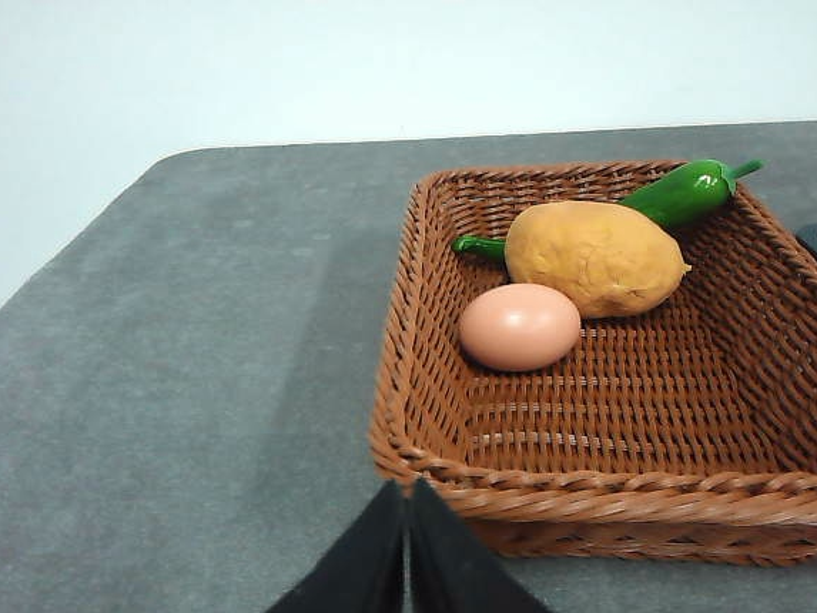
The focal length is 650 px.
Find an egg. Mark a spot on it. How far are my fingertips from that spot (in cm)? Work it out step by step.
Where the fingertips would meet: at (412, 498), depth: about 12.3 cm
Egg: at (519, 327), depth: about 30.1 cm
Forward = object depth - fingertip depth = 30.1 - 12.3 = 17.8 cm
Right of the fingertips: about 5.1 cm
Down from the fingertips: about -3.7 cm
Distance = sqrt(forward^2 + right^2 + down^2) = sqrt(17.8^2 + 5.1^2 + (-3.7)^2) = 18.9 cm
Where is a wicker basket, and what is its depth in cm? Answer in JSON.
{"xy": [626, 491], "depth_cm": 19.3}
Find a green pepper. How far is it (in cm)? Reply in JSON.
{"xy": [680, 193], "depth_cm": 36.7}
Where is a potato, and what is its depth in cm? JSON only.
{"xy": [595, 257], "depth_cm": 32.5}
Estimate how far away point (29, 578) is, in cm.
25.0
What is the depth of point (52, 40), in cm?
64.8
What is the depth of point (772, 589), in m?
0.231
